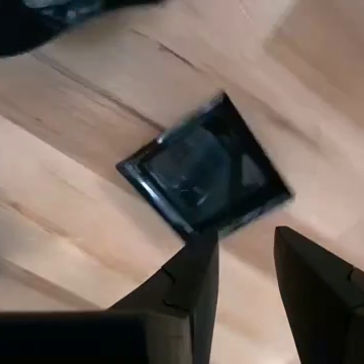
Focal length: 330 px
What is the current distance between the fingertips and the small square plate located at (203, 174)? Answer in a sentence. Right now, the small square plate located at (203, 174) is 60 mm from the gripper tips.
